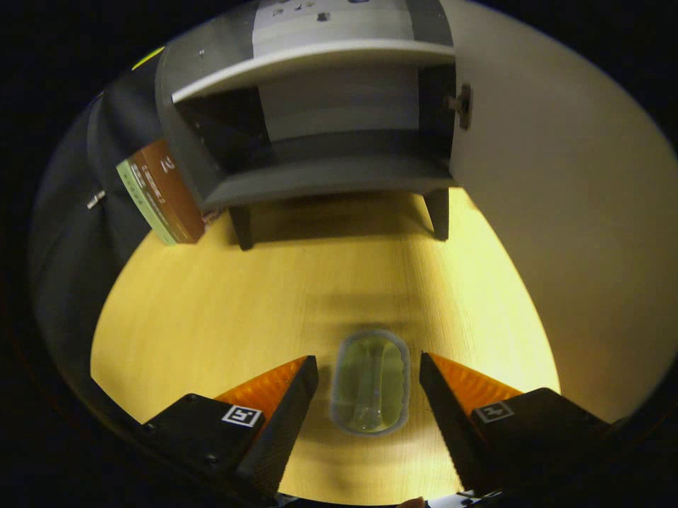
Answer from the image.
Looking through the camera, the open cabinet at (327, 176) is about 260 millimetres away.
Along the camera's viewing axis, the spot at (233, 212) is 334 millimetres out.
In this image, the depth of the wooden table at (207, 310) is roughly 297 millimetres.
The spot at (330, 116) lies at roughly 394 millimetres from the camera.
